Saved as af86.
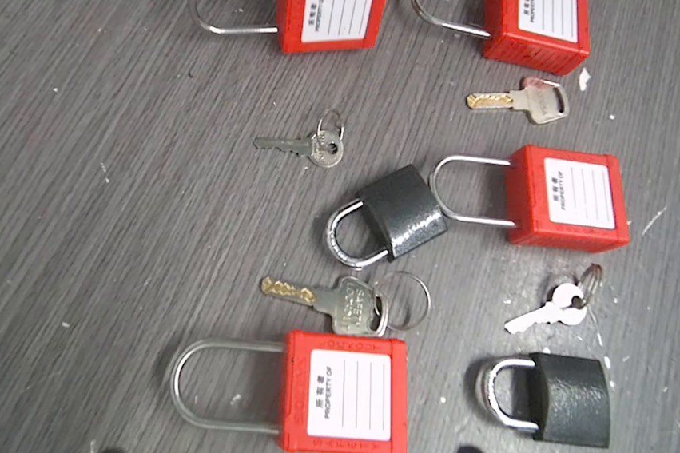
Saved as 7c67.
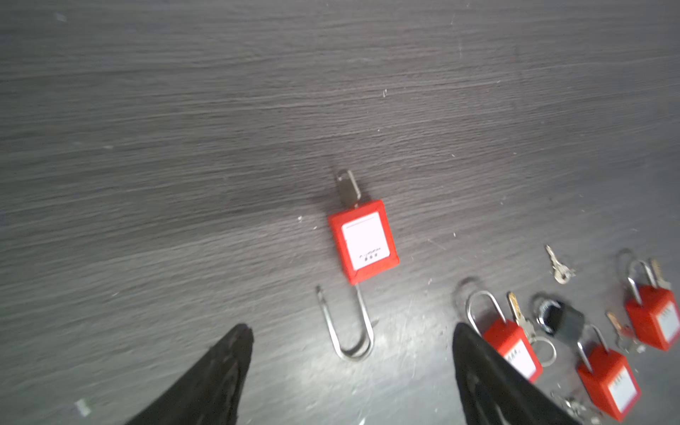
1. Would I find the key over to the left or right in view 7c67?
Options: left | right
right
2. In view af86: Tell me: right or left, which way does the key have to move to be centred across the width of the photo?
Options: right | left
left
